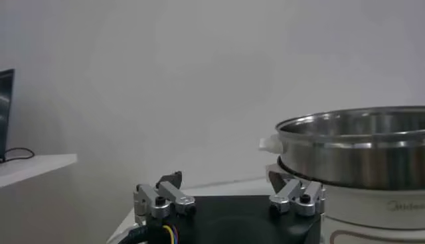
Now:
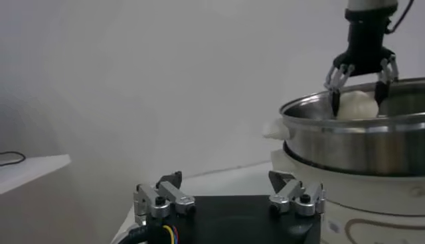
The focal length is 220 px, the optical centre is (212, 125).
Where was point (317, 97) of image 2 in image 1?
[312, 118]
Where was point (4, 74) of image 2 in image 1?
[24, 75]
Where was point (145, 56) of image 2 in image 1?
[156, 67]
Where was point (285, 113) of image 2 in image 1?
[280, 129]
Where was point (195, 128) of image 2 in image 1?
[197, 140]
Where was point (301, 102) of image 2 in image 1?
[297, 121]
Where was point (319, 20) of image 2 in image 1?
[320, 47]
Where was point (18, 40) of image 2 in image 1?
[41, 45]
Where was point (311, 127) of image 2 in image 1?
[304, 141]
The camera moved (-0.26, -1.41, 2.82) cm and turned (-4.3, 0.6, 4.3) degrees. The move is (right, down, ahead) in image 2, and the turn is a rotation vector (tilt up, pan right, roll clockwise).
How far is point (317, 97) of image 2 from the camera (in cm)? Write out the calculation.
Same point in image 1: (312, 118)
Lens distortion: small
Corrected for the turn = (312, 118) rotated by (4.3, -0.6, -4.3) degrees = (308, 94)
Disparity in x = 308 - 317 = -9 px, too small to triangulate
Estimated depth ~ 48.2 cm
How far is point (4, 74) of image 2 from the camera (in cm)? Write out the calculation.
Same point in image 1: (24, 75)
Lens distortion: small
Corrected for the turn = (24, 75) rotated by (4.3, -0.6, -4.3) degrees = (13, 72)
Disparity in x = 13 - 4 = 9 px, too small to triangulate
Estimated depth ~ 66.5 cm
